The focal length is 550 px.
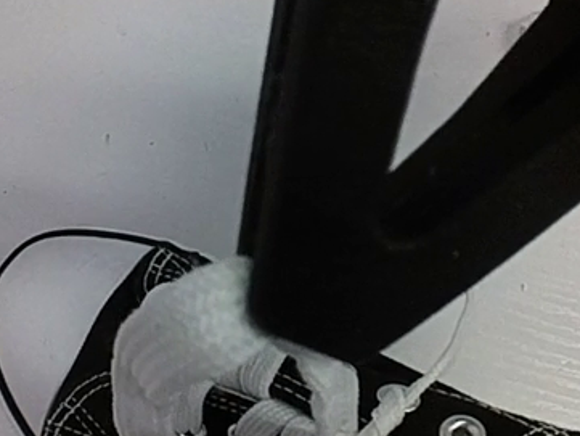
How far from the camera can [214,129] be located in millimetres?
242

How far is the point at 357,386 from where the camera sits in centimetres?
11.8

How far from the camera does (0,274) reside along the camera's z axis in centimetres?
16.6

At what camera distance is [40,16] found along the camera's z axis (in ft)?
1.041

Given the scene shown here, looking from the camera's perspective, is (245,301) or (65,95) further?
(65,95)

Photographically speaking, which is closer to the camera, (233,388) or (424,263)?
(424,263)

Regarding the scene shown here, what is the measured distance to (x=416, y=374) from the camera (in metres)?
0.131

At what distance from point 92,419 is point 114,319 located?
0.096 feet

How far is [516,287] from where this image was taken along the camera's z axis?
185 millimetres

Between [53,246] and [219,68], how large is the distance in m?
0.134

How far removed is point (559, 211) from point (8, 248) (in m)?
0.227

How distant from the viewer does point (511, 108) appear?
57mm

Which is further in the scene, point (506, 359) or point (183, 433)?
point (506, 359)

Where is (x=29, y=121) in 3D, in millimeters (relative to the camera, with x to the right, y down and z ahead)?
(-137, -50, 262)

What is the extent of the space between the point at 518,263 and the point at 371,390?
0.100 metres

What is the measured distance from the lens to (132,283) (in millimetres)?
154

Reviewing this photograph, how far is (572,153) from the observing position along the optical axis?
5.0 centimetres

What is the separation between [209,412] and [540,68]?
0.355 feet

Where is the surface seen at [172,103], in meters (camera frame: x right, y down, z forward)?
(-0.057, -0.054, 0.255)

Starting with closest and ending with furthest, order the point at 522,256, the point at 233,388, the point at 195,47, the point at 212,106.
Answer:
the point at 233,388 → the point at 522,256 → the point at 212,106 → the point at 195,47

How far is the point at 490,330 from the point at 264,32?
186mm

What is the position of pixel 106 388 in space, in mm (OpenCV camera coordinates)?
(-50, 46, 139)

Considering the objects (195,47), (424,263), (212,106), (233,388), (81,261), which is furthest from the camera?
(195,47)
